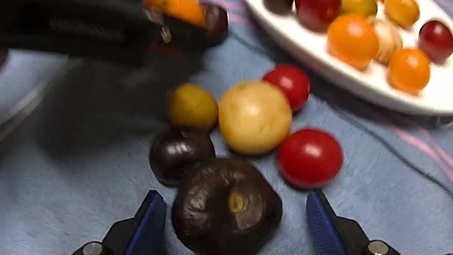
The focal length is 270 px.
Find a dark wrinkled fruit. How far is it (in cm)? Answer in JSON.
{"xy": [226, 211], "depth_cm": 10.1}
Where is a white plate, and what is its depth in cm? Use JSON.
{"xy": [452, 90], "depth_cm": 18.9}
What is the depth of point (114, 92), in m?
0.164
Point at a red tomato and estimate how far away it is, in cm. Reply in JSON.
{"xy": [308, 156], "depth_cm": 12.4}
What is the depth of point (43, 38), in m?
0.061
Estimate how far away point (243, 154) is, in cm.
14.8
